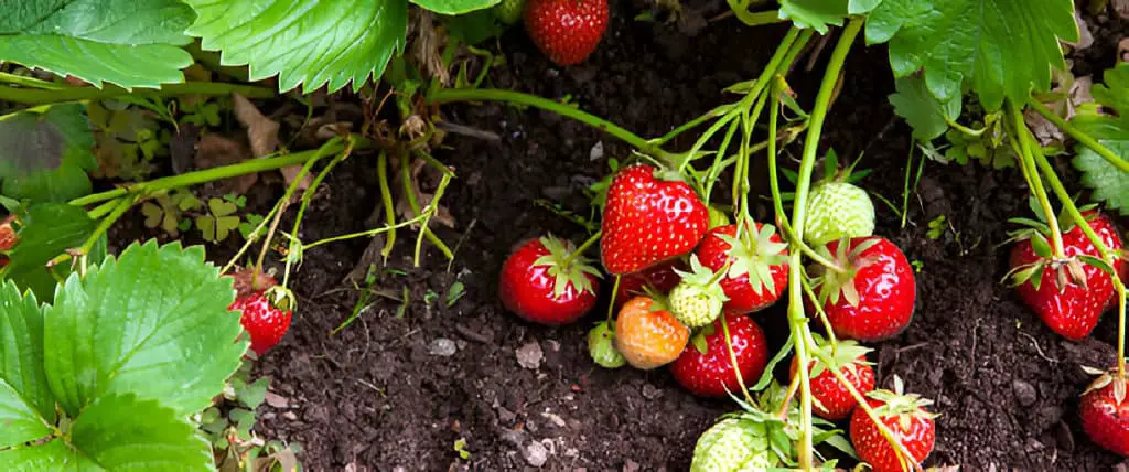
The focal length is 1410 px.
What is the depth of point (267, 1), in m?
0.380
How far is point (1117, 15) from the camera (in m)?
0.489
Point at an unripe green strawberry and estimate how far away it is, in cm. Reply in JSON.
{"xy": [697, 296], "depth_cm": 42.0}
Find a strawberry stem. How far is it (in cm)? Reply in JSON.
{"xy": [1035, 180], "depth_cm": 43.2}
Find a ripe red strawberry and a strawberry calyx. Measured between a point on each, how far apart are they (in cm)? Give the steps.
Ripe red strawberry: pixel (648, 221), depth ≈ 42.0 cm
Strawberry calyx: pixel (755, 256), depth ≈ 41.5 cm
Offset across the image ≈ 3.3 cm
Depth offset = 42.0 - 41.5 = 0.5 cm
Total distance = sqrt(offset across the image^2 + depth offset^2) = sqrt(3.3^2 + 0.5^2) = 3.3 cm
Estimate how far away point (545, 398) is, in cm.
46.1
